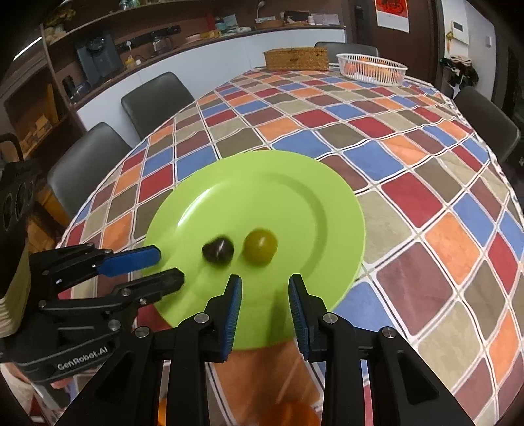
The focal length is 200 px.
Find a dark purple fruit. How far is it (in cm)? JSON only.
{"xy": [218, 251], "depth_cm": 16.1}
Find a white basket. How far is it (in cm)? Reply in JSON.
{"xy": [372, 69], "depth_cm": 44.0}
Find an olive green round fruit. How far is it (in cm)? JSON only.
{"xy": [261, 246], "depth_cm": 15.7}
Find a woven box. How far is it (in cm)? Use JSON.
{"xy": [296, 59], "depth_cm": 57.9}
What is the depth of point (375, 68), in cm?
43.3
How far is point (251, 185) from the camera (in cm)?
23.0
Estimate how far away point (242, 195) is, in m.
0.22
